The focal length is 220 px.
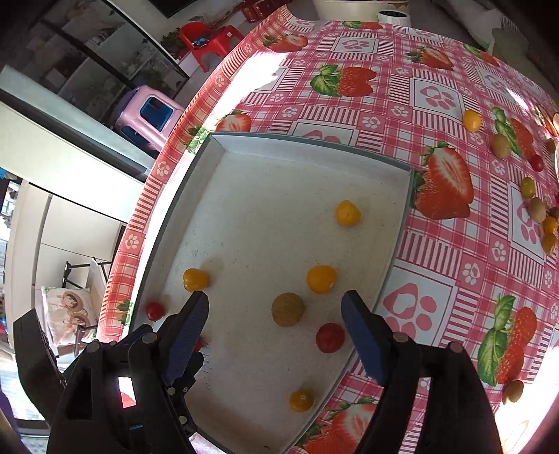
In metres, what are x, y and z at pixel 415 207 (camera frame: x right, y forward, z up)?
(0.119, 0.151, 0.026)

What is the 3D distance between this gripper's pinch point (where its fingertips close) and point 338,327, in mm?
53

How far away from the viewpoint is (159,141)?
3.702 feet

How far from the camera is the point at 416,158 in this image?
15.8 centimetres

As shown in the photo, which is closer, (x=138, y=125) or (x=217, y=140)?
(x=217, y=140)

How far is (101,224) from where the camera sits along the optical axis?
1012 mm

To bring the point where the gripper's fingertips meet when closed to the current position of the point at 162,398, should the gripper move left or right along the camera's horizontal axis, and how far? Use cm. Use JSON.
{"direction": "left", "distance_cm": 3.3}

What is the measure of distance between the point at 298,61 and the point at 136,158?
1196 mm

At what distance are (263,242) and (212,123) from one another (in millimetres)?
179

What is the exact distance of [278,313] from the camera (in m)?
0.15

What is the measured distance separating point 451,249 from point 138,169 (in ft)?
4.74

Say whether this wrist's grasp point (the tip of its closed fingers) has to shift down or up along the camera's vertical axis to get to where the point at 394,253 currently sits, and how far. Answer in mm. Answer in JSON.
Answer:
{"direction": "up", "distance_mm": 27}

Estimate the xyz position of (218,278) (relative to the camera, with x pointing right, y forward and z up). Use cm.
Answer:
(-5.3, 19.8, -3.8)

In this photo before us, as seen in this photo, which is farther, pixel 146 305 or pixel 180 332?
pixel 146 305

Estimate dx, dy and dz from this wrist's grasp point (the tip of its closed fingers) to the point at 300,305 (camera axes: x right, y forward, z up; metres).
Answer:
(0.018, 0.019, -0.011)

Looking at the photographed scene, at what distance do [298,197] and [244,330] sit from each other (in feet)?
0.42

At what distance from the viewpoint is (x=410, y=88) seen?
173 mm

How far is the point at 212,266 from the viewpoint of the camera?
0.671 ft

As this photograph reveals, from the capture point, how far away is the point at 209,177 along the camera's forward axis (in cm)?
23.5

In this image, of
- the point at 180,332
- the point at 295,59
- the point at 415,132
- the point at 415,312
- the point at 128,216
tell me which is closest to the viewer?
the point at 180,332

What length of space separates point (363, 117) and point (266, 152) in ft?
0.37

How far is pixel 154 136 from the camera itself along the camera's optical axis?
3.537 ft

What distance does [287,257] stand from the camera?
17.9 centimetres

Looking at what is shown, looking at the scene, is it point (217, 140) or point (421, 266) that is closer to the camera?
point (421, 266)

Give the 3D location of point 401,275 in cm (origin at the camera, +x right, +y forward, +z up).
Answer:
(9.8, 14.4, -2.8)

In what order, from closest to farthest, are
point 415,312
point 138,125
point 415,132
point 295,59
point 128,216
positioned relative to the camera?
point 415,312 → point 415,132 → point 295,59 → point 138,125 → point 128,216

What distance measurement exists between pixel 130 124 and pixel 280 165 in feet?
4.26
